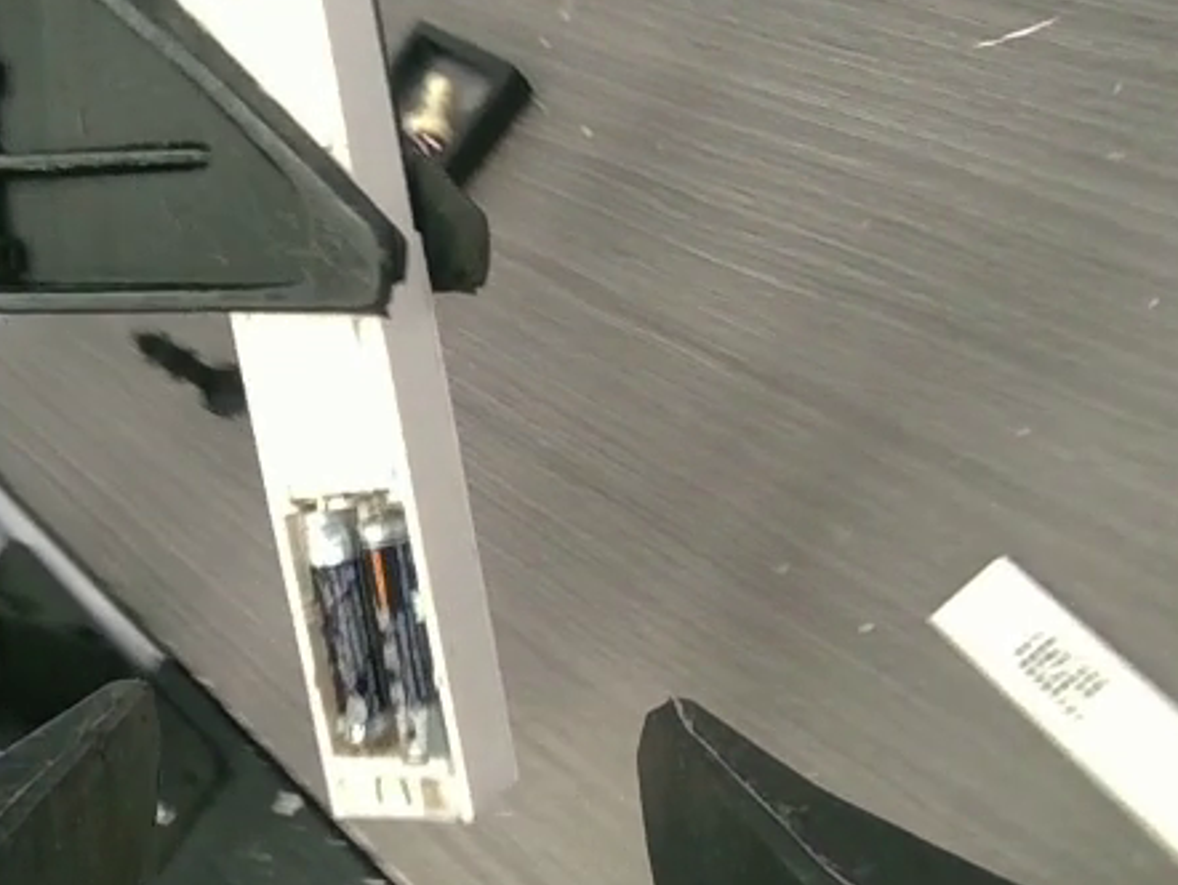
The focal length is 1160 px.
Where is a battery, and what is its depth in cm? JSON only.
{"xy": [331, 526], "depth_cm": 19.5}
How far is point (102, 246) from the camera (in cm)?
19.1
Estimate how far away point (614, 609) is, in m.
0.419
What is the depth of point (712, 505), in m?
0.409
